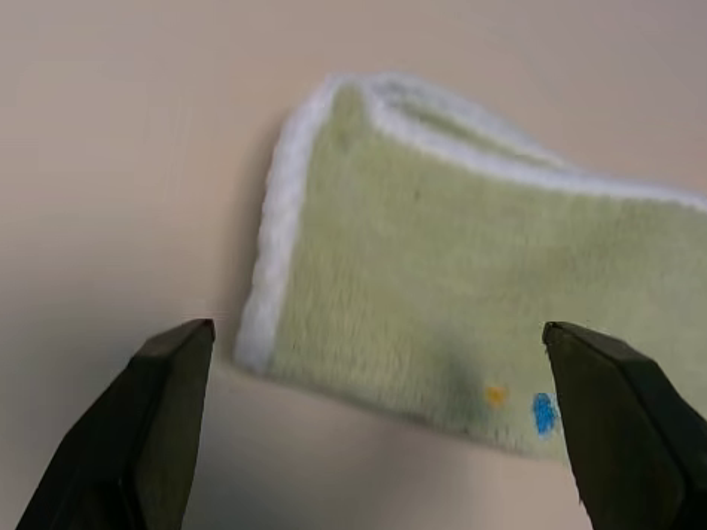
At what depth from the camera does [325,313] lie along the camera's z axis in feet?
0.563

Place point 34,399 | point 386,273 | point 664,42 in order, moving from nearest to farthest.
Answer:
point 34,399, point 386,273, point 664,42

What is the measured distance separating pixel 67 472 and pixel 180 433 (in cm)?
2.7

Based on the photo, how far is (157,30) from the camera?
0.639 feet

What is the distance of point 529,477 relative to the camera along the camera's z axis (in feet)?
0.606

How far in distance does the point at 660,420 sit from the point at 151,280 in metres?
0.125

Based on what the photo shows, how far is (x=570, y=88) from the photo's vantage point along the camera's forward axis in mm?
277

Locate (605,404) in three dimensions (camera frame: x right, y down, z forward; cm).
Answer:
(4.1, 2.3, 9.8)

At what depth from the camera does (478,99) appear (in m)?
0.247

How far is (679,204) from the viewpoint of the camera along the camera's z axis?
0.808 ft

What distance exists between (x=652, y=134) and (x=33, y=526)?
30.3cm

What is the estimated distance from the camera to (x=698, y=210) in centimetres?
25.0

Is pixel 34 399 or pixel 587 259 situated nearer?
pixel 34 399

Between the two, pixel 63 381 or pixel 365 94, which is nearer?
pixel 63 381

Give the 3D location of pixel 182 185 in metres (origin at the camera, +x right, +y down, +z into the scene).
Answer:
(-0.052, -0.024, 0.174)

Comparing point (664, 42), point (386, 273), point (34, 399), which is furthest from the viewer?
point (664, 42)

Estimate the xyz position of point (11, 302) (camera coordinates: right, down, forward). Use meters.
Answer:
(-0.085, 0.010, 0.141)

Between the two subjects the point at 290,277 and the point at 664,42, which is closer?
the point at 290,277

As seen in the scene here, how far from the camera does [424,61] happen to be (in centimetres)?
24.3

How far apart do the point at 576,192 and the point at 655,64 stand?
0.139 m

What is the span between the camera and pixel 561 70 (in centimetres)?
28.0

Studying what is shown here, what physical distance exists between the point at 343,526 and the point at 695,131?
0.271 meters

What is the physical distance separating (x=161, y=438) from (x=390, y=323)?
101 millimetres
